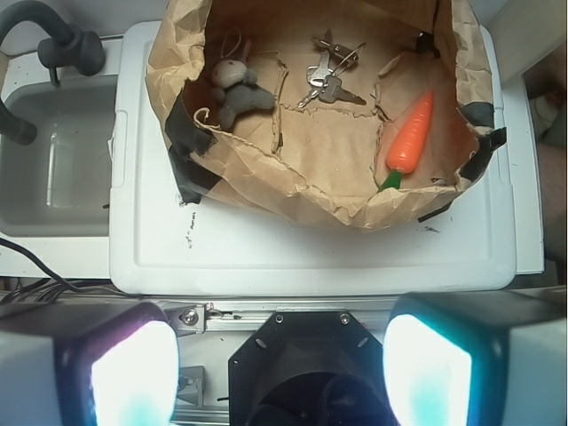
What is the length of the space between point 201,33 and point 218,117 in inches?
3.19

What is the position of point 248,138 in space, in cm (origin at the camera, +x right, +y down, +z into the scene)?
(-2.2, -8.0, 29.3)

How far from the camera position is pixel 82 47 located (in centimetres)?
28.5

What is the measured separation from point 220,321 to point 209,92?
21.5 centimetres

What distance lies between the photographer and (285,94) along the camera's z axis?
30.1 centimetres

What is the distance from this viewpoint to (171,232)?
289 millimetres

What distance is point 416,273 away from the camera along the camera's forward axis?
0.282 meters

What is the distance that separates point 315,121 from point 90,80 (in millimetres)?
256

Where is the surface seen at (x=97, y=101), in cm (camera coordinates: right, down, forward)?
(-19.1, -12.8, 31.2)

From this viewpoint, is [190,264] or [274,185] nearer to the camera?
[274,185]

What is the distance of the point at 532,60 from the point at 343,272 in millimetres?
273

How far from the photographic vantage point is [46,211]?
30.3 cm

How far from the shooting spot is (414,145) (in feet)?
0.887

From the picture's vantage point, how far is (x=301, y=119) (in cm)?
29.9

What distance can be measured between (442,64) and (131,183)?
33.1 centimetres

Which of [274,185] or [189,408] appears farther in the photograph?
[189,408]

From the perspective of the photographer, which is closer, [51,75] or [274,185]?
[274,185]

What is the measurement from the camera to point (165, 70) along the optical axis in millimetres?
197

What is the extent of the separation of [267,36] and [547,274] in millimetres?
389

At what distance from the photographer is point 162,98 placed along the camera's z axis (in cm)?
18.4

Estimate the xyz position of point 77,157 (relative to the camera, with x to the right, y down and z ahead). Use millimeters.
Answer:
(-209, -65, 308)
